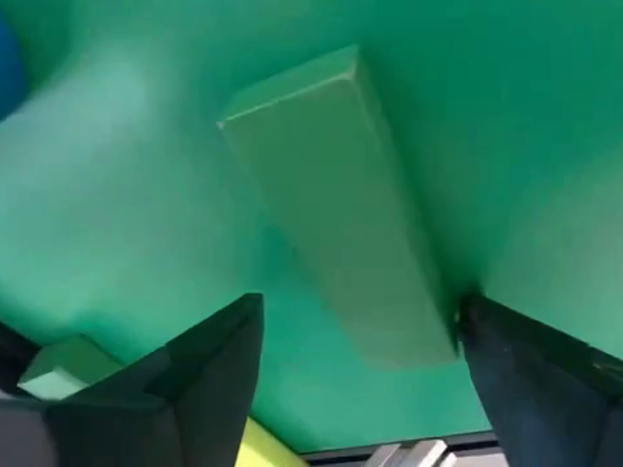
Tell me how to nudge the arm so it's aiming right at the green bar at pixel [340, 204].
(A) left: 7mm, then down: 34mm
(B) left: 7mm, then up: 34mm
(B) left: 7mm, then up: 34mm
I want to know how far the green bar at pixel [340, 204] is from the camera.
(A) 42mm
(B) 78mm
(B) 78mm
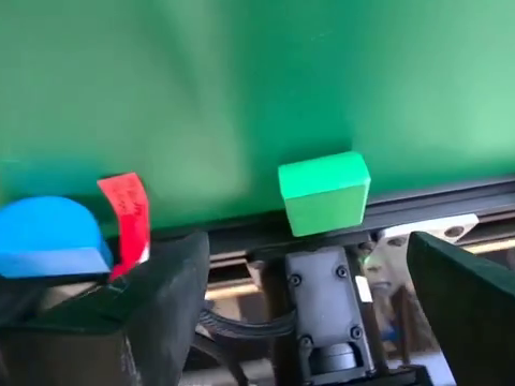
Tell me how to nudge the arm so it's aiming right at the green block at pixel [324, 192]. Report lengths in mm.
Right: 5mm, then up: 7mm.
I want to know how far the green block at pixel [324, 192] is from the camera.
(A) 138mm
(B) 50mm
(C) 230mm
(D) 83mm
(A) 138mm
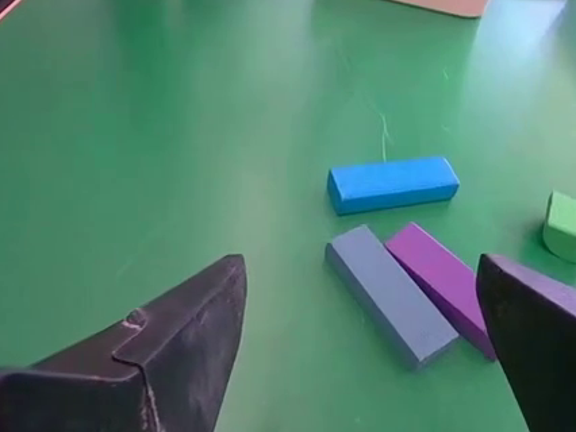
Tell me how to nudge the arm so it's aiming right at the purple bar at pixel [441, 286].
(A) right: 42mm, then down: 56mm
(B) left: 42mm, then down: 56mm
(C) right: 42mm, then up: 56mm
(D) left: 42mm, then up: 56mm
(A) right: 42mm, then down: 56mm
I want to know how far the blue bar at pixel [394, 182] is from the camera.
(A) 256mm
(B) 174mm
(A) 256mm
